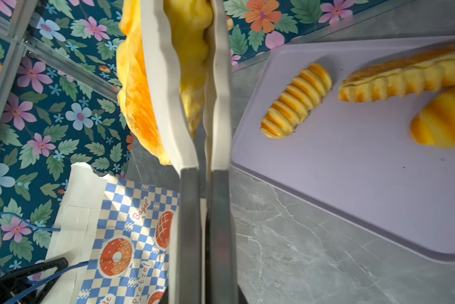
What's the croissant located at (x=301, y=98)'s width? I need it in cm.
Close to 5.9cm.

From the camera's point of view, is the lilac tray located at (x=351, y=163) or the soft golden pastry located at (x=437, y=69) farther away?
the lilac tray

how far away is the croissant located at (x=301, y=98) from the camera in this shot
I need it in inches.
It's roughly 14.5in from the lens.

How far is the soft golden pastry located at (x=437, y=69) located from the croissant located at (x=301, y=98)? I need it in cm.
Close to 16.2cm.

